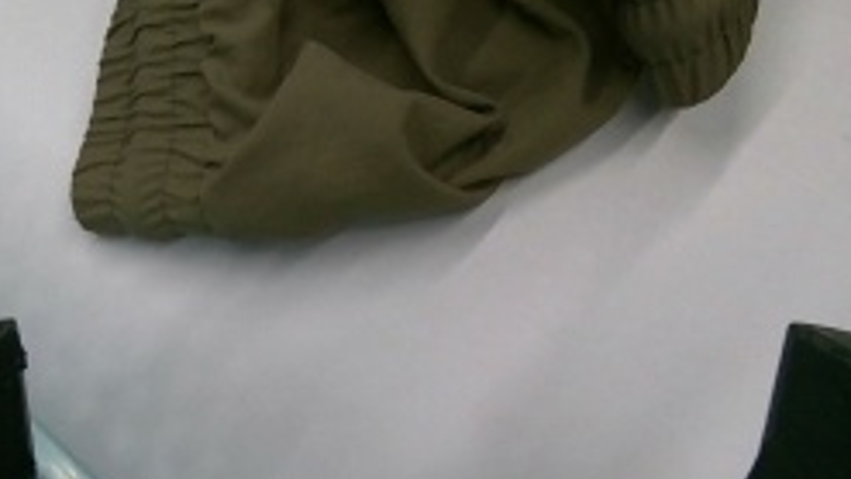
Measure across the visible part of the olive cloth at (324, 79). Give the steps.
True size ≈ 17.2 cm
Edge pixels: (101, 79), (725, 79)
Size in pixels = 725 - 101 = 624 px
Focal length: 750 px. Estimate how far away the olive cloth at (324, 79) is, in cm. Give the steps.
Depth = focal length × true size / size in pixels = 750 × 17.2 / 624 = 20.7 cm
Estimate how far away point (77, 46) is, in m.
0.25
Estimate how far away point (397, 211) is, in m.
0.20
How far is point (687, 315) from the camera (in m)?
0.20
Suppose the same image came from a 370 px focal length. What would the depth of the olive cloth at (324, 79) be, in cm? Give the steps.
Depth = focal length × true size / size in pixels = 370 × 17.2 / 624 = 10.2 cm
